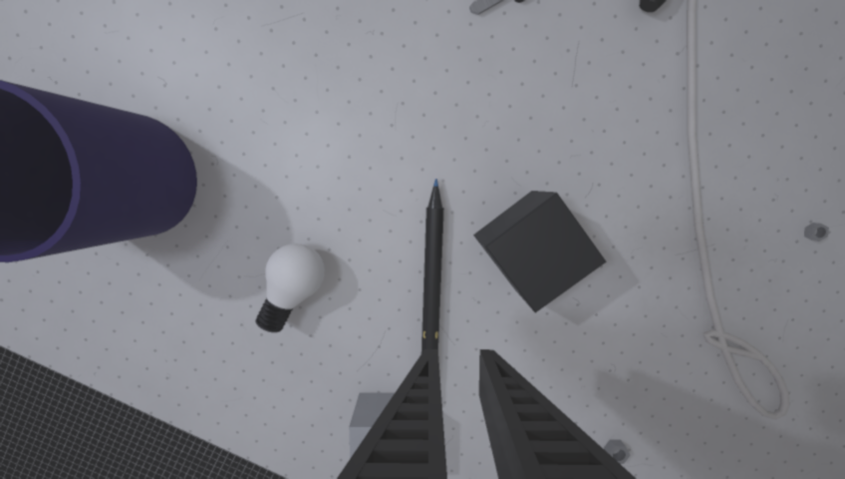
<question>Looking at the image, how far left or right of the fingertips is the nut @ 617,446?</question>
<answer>0.114m right</answer>
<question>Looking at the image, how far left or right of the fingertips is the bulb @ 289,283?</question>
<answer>0.085m left</answer>
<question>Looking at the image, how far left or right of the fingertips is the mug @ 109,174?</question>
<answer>0.148m left</answer>
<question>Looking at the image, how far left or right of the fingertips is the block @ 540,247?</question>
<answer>0.046m right</answer>
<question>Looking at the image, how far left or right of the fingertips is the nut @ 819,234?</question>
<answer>0.230m right</answer>
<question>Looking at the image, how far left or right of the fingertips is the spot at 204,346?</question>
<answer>0.154m left</answer>
